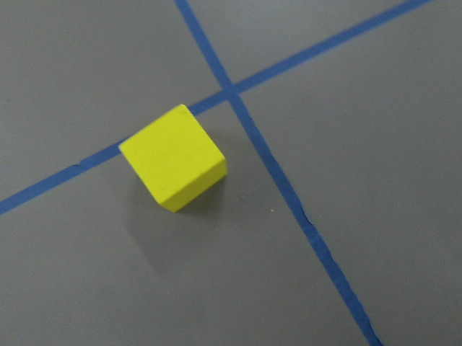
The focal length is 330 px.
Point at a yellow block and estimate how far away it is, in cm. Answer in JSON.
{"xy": [174, 156], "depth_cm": 21.6}
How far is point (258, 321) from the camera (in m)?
0.242
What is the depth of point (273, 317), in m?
0.243
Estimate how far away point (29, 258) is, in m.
0.253
